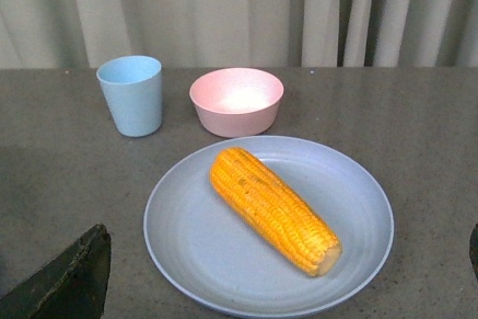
Prompt: How far forward, along the gripper's axis, is the plate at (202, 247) from the tips of the jaws, in centimetres?
Response: 21.1 cm

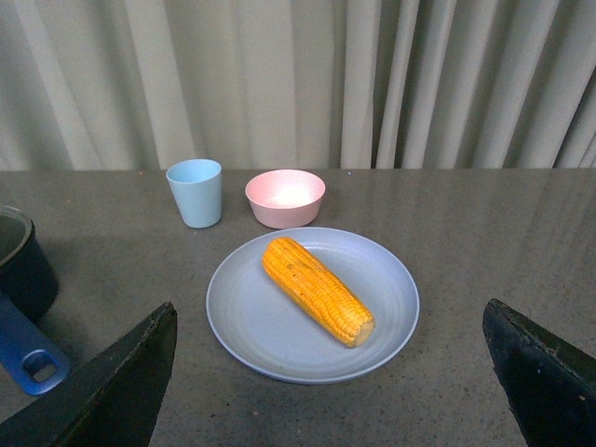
Prompt: How far forward, along the gripper's axis, is the plate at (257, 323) from the tips of the jaws, in centimetres?
Response: 20.9 cm

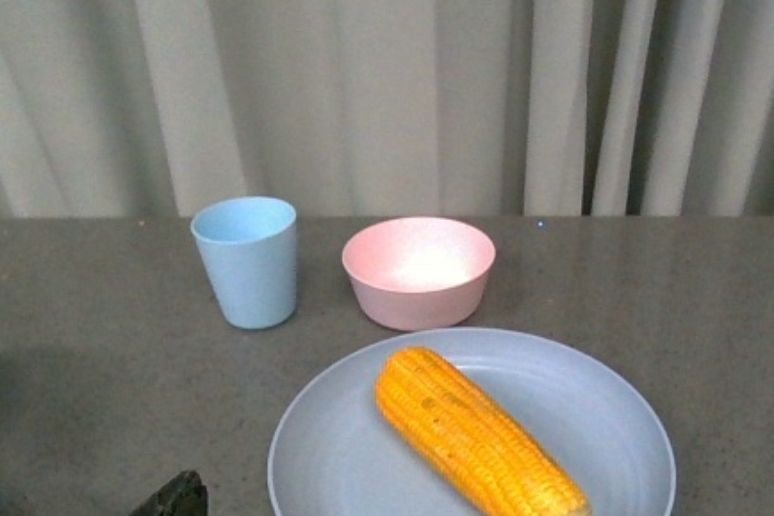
Prompt: How far forward, along the gripper's axis, is the corn from the tips of the jaws, in centimetres?
Response: 23.4 cm

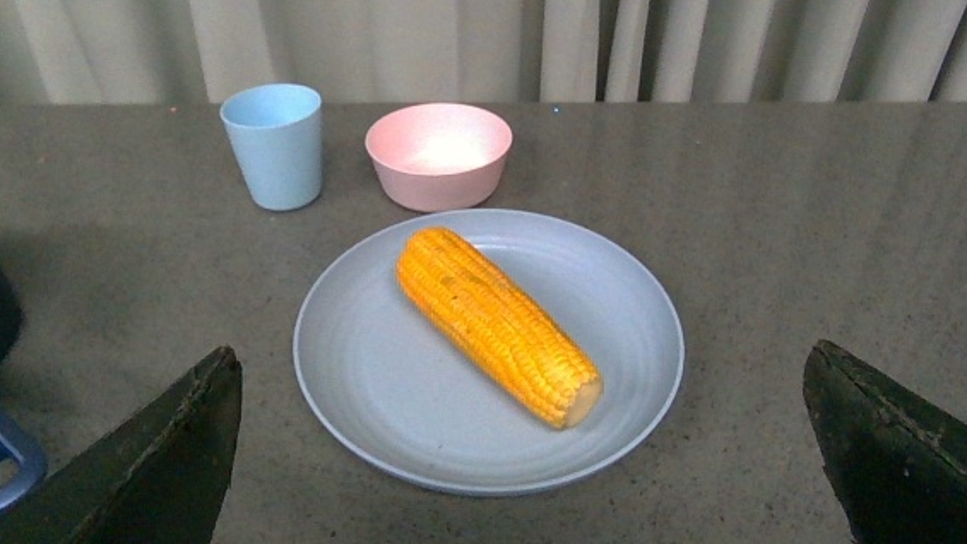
Prompt: How far forward, along the gripper's axis, is the corn from the tips of the jaws, in centimetres?
Response: 22.9 cm

